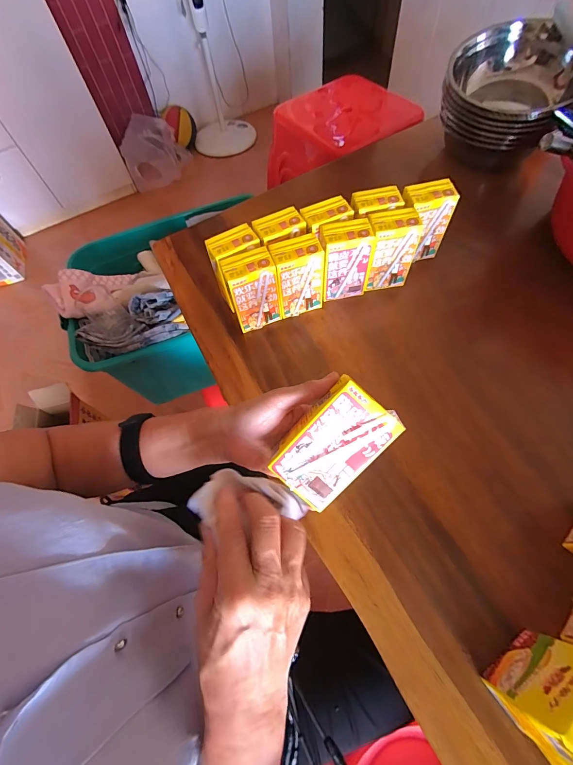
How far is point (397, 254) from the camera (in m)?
0.448
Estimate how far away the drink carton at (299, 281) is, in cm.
45.2
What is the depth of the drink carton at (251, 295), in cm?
44.9
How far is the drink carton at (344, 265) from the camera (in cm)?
46.3
